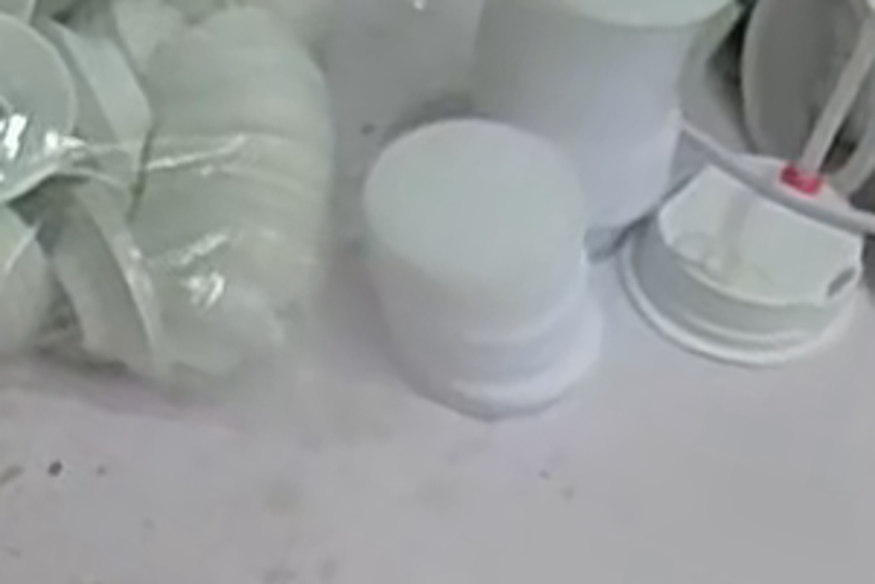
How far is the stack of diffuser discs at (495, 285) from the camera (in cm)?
54.4
